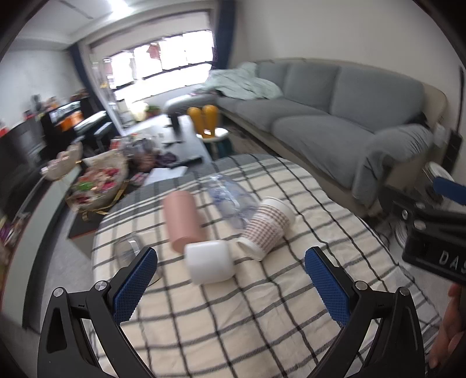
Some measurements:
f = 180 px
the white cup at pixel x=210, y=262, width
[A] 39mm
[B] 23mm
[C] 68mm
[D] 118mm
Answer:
[C] 68mm
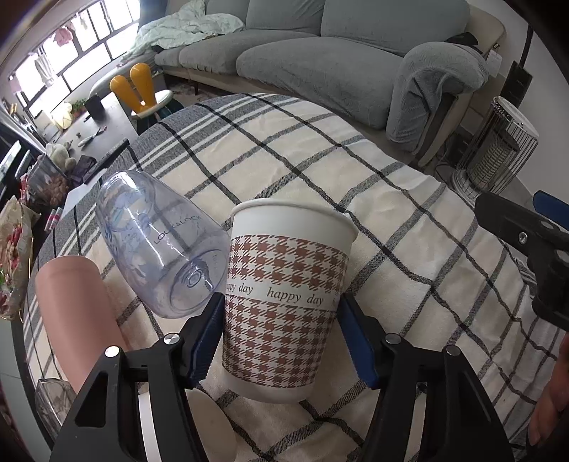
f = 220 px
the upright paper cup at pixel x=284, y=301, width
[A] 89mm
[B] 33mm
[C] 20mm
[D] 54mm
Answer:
[D] 54mm
